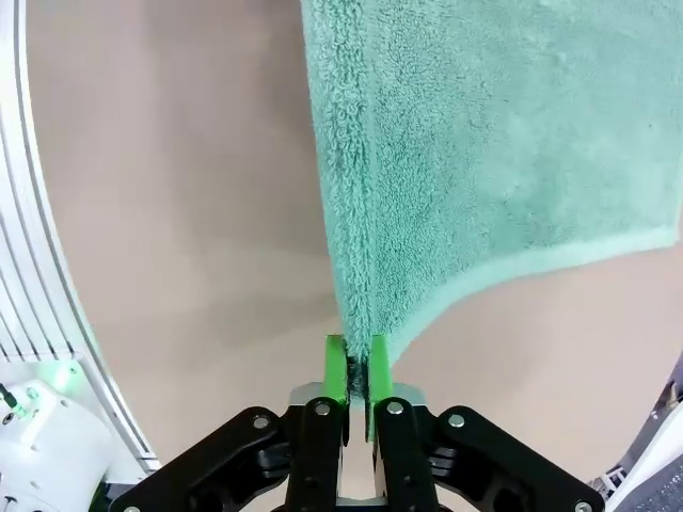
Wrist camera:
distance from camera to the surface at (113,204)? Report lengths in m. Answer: 0.176 m
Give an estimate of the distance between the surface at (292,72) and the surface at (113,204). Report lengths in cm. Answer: 11.3 cm
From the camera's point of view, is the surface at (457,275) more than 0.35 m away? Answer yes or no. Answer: no
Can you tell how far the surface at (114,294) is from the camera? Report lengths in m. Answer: 0.197 m
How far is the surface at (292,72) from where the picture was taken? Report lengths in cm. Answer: 16.5 cm
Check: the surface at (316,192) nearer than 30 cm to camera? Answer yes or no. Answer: yes
